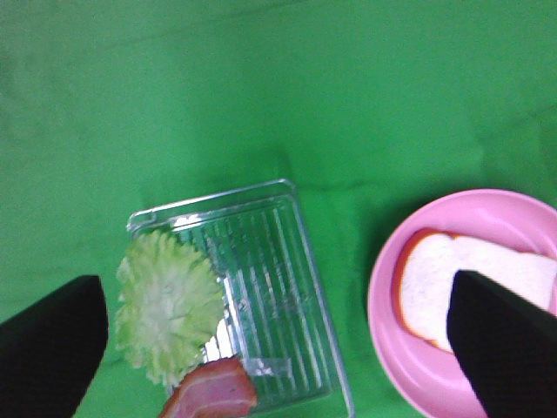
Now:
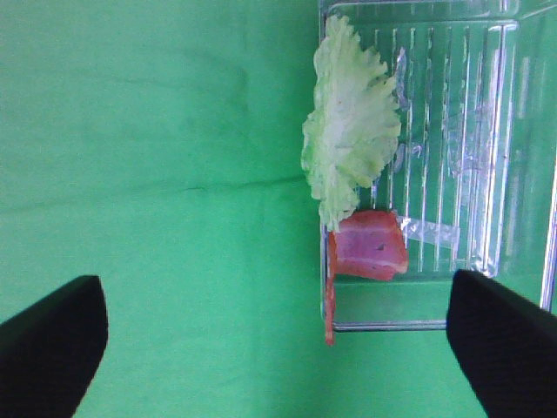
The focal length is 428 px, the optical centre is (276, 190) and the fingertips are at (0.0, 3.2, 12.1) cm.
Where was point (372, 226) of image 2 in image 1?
[223, 373]
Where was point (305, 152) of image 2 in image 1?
[118, 338]
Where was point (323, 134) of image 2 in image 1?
[141, 318]
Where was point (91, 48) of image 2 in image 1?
out of view
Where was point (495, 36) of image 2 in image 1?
[271, 216]
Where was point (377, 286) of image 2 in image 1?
out of view
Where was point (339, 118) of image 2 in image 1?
[168, 297]
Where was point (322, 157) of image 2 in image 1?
[143, 334]
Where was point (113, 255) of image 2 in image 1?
out of view
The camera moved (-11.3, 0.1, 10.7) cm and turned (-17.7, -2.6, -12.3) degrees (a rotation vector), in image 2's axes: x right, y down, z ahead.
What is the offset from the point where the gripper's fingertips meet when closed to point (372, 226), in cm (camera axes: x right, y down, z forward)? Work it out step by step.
Same point in image 1: (223, 373)
Lens distortion: small
Without the rotation = (223, 373) rotated by (17.7, 2.6, 12.3) degrees = (224, 219)
Disparity in x = 224 − 372 = -148 px
Pixels from centre = 224 − 276 = -52 px
Depth = (focal length × move right − pixels from centre × move ahead) ÷ disparity = (428 × (-11.3) − (-52) × 10.7) ÷ (-148) = (-4836.4 − (-556.4)) ÷ (-148) = -4280 ÷ (-148) = 28.9 cm
Right of the camera = (x − centre x) × depth ÷ focal length = (372 − 276) × 28.9 ÷ 428 = 6.5 cm
Down from the camera = (y − centre y) × depth ÷ focal length = (226 − 190) × 28.9 ÷ 428 = 2.4 cm
From the fingertips = (right, down, depth) − fingertips = (6.5, 2.4, 28.9) − (0.0, 3.2, 12.1) = (6.5, -0.8, 16.8) cm
Between the fingers? no
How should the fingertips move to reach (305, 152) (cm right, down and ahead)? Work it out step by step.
Same point in image 1: (118, 338)
Lens distortion: small
Without the rotation = (118, 338) rotated by (17.7, 2.6, 12.3) degrees = (134, 168)
Disparity in x = 134 − 305 = -171 px
Pixels from centre = 134 − 276 = -142 px
Depth = (focal length × move right − pixels from centre × move ahead) ÷ disparity = (428 × (-11.3) − (-142) × 10.7) ÷ (-171) = (-4836.4 − (-1519.4)) ÷ (-171) = -3317 ÷ (-171) = 19.4 cm
Right of the camera = (x − centre x) × depth ÷ focal length = (305 − 276) × 19.4 ÷ 428 = 1.3 cm
Down from the camera = (y − centre y) × depth ÷ focal length = (152 − 190) × 19.4 ÷ 428 = -1.7 cm
From the fingertips = (right, down, depth) − fingertips = (1.3, -1.7, 19.4) − (0.0, 3.2, 12.1) = (1.3, -4.9, 7.3) cm
Between the fingers? no
